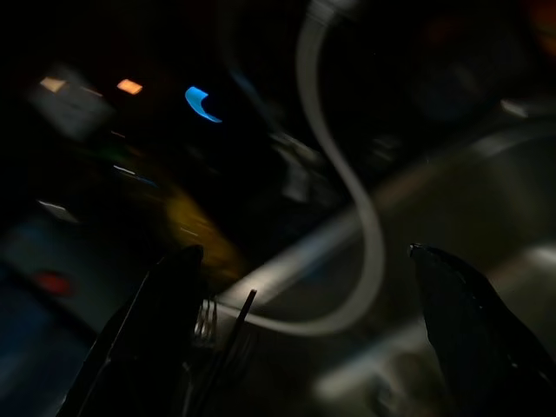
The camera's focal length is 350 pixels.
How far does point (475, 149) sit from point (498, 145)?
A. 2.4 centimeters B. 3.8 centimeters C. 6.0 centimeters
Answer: A
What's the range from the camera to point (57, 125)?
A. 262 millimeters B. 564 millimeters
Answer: B
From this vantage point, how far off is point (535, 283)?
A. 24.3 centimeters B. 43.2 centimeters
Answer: B
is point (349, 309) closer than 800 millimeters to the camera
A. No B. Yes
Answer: B
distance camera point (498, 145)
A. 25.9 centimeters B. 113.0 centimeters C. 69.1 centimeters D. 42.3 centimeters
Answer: D
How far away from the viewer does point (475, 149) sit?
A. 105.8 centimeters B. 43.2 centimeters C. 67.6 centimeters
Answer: B
